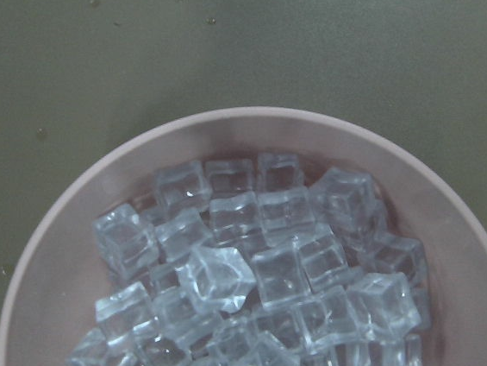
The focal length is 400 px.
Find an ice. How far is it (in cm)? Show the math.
Pixel: (126, 320)
Edges: (115, 293), (137, 341)
Apparent size = √((137 − 115)² + (341 − 293)²) = 53 px
Physical size ≈ 2.4 cm
Distance from the camera = focal length × physical size / apparent size = 400 × 2.4 / 53 = 18.1 cm
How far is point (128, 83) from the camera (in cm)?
25.4
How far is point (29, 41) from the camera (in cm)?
25.7
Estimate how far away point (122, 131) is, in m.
0.253
